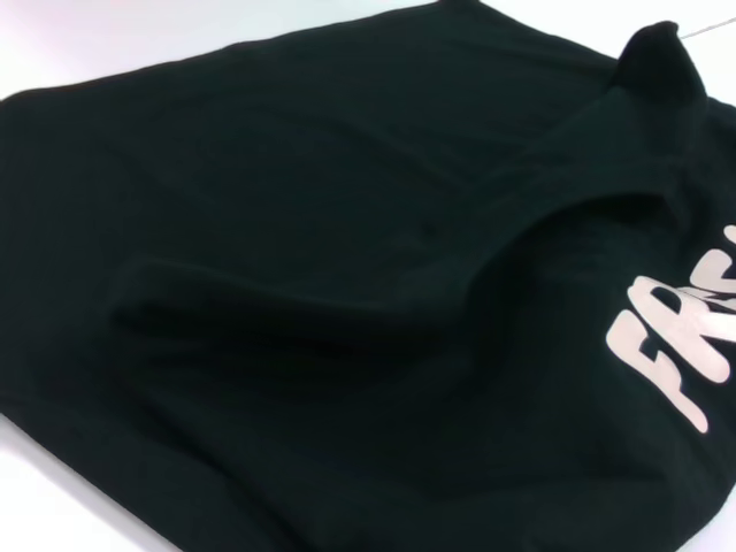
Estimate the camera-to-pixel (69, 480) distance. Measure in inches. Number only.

9.1

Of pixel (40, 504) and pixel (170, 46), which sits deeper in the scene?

pixel (170, 46)

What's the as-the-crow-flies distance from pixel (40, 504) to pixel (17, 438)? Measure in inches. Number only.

1.1

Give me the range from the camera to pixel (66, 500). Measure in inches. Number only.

8.8

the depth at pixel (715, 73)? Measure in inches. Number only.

22.2

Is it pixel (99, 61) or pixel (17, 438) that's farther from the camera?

pixel (99, 61)

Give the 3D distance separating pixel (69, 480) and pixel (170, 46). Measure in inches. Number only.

14.9

